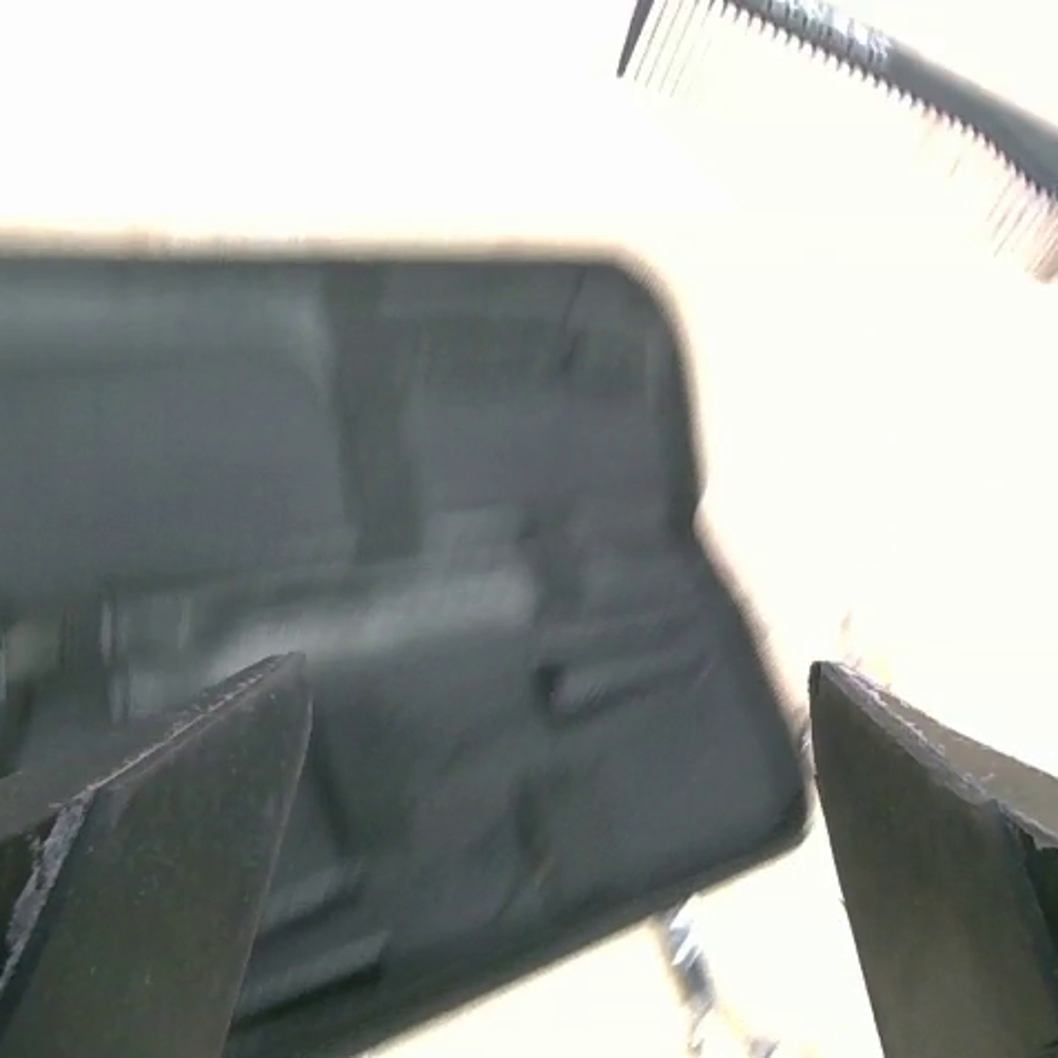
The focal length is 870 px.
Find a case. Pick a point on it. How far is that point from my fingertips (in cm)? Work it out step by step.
Where the fingertips would meet: pixel (556, 682), depth ≈ 14.8 cm
Case: pixel (400, 471), depth ≈ 24.7 cm
Forward = object depth − fingertip depth = 24.7 − 14.8 = 9.9 cm
Right of the fingertips ≈ -5.0 cm
Down from the fingertips ≈ -4.4 cm
Distance = √(forward² + right² + down²) = √(9.9² + (-5.0)² + (-4.4)²) = 11.9 cm
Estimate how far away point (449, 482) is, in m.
0.255
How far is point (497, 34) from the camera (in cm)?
30.1
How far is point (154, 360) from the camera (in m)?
0.219
